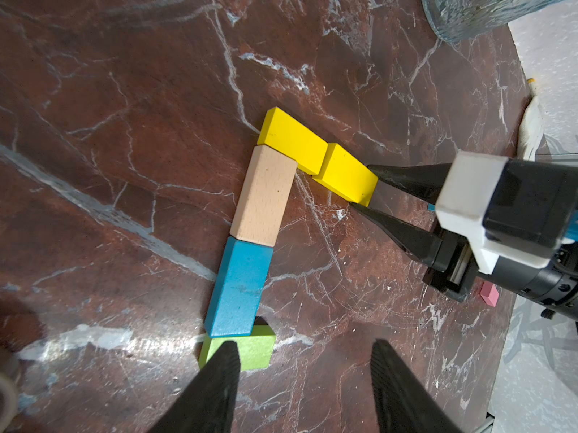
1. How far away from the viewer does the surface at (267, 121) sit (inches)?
about 6.4in
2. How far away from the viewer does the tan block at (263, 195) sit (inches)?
about 6.4in
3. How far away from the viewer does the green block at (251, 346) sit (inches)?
about 6.9in
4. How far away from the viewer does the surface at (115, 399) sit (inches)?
about 5.8in
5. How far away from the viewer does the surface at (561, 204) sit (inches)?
about 3.3in
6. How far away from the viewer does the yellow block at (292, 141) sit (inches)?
about 6.7in
